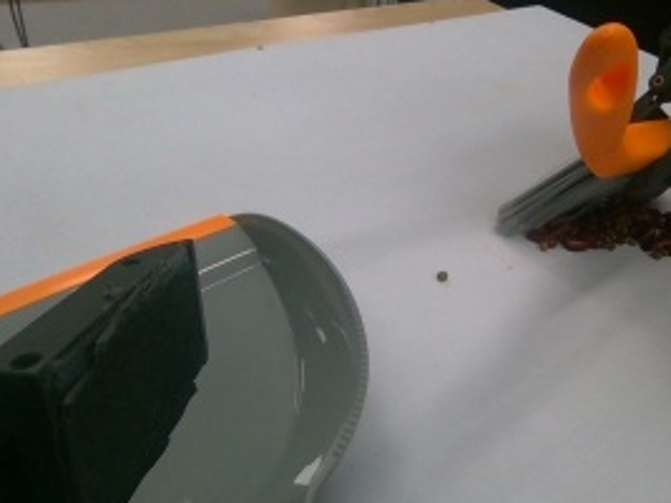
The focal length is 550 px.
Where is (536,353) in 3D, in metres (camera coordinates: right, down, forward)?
(0.087, 0.044, 0.228)

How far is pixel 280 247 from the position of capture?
0.247m

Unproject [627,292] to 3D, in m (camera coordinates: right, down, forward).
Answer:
(0.149, 0.021, 0.262)

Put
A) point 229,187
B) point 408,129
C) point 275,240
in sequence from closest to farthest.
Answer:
point 275,240 → point 229,187 → point 408,129

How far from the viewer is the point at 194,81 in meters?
0.395

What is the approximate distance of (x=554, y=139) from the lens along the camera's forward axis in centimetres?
38.2

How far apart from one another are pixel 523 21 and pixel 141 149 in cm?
47.4

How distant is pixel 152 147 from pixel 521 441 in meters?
0.251

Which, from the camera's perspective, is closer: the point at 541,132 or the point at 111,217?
the point at 111,217

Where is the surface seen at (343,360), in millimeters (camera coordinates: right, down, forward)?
(3, 38, 191)

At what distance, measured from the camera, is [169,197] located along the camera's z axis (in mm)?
290

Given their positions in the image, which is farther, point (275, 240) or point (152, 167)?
point (152, 167)

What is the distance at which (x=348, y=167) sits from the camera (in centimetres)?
32.9

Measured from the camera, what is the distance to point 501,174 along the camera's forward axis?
339 millimetres

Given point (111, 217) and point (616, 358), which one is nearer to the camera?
point (616, 358)

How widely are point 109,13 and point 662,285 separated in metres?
1.531

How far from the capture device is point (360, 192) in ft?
1.012

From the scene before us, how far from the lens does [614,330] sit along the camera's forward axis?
9.49 inches

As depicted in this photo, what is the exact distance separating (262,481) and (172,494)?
0.027 meters

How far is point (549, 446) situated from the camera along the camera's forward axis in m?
0.194

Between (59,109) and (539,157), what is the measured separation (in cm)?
30.4

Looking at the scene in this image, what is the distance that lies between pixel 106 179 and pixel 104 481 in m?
0.250

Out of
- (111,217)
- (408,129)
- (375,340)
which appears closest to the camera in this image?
(375,340)
